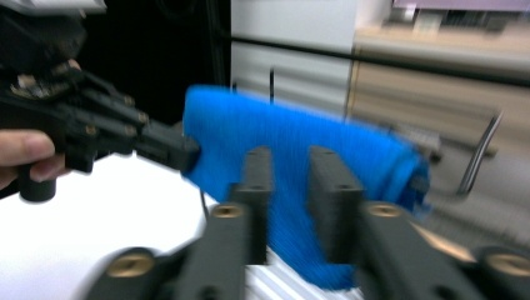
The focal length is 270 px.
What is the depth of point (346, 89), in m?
1.422
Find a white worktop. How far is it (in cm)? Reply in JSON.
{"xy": [94, 230], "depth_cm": 44.4}
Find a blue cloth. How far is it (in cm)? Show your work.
Position in the image: (300, 150)
Opposite edges: (278, 256), (315, 114)
Apparent span = sqrt((315 - 278)**2 + (256 - 114)**2) = 147 px
Actual span ~ 8.3 cm
Depth = focal length * actual span / apparent span = 270 * 8.3 / 147 = 15.2 cm
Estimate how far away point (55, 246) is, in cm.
41.7
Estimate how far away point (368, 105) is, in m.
1.422
